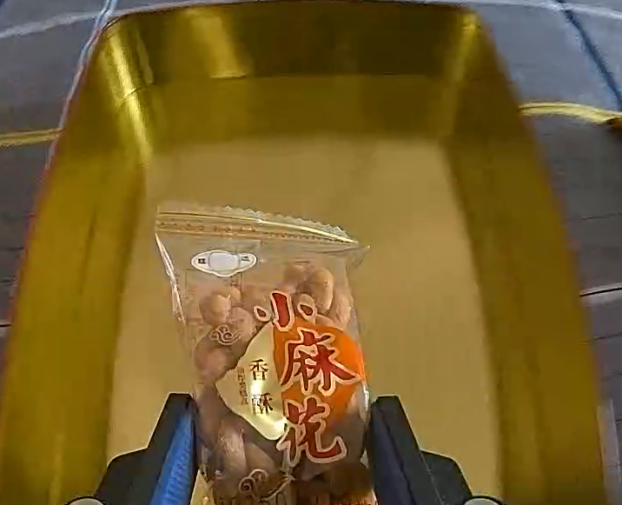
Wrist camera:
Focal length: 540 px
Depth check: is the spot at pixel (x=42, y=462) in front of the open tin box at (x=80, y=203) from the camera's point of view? Yes
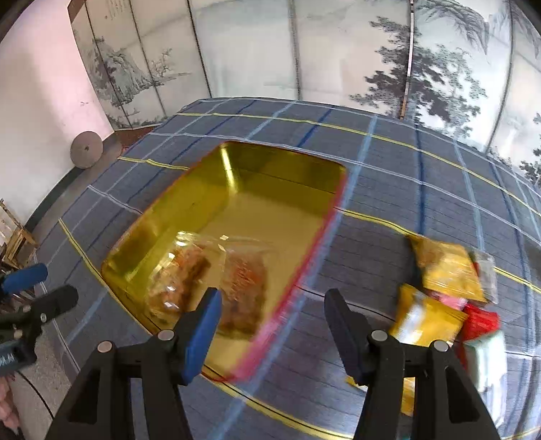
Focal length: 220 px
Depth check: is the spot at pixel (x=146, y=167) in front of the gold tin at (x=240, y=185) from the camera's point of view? No
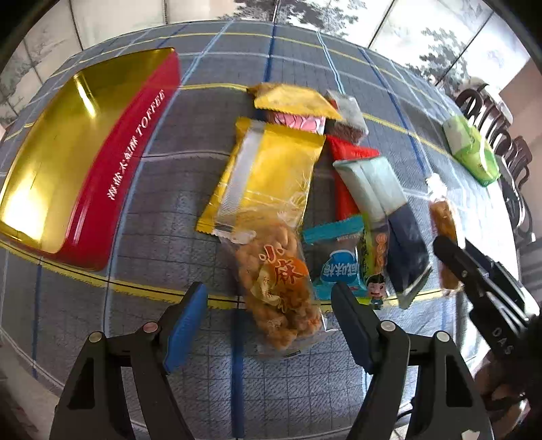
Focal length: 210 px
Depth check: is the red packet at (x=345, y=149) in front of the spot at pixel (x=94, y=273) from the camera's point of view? No
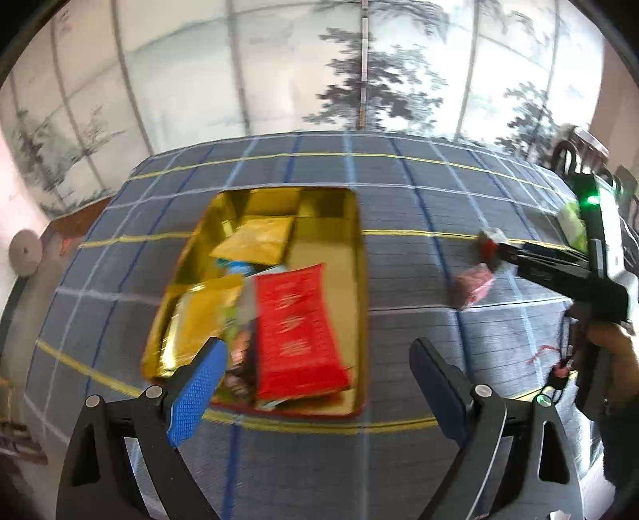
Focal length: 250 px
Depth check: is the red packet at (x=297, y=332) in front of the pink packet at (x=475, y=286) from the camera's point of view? Yes
